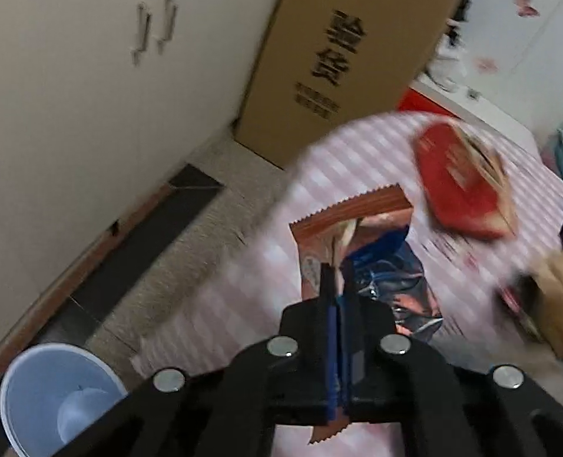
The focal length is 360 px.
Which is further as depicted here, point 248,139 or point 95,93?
point 248,139

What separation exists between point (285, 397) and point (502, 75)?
1.729 m

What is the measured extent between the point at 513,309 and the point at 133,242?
934 millimetres

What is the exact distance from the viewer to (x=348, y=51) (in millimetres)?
910

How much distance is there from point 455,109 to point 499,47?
422 mm

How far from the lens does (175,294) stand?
0.905 m

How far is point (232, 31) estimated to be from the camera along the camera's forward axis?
32.63 inches

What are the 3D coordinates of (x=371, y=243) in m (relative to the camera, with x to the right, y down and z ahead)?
(0.030, 0.005, 0.119)

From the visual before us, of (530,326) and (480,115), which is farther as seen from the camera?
(480,115)

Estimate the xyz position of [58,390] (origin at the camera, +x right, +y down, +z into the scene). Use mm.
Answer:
(-477, 351, 602)

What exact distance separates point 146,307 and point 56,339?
25.9cm

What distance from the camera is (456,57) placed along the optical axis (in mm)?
1178

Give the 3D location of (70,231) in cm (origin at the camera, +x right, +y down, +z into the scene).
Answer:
(-47.6, 2.1, 71.8)

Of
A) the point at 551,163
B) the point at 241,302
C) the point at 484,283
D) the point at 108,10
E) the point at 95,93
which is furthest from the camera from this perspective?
the point at 551,163

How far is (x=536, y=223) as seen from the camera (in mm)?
324

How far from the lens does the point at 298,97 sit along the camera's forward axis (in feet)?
3.542

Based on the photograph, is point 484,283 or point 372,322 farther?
point 484,283

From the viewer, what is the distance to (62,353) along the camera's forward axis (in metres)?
0.510

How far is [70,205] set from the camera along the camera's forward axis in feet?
2.205

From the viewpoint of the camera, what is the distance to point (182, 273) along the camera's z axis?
0.948 metres

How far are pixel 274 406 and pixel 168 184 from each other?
1.107 meters

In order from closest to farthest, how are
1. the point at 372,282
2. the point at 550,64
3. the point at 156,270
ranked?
the point at 372,282 < the point at 156,270 < the point at 550,64

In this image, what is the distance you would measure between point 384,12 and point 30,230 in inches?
38.16
